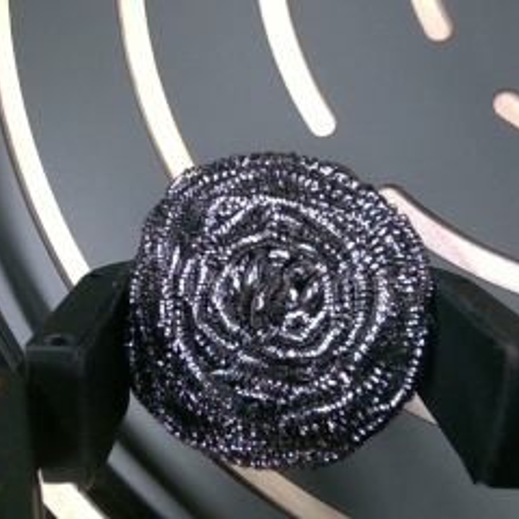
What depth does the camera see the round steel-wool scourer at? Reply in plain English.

About 7.0 cm from the camera.

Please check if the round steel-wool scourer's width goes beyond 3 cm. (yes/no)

yes

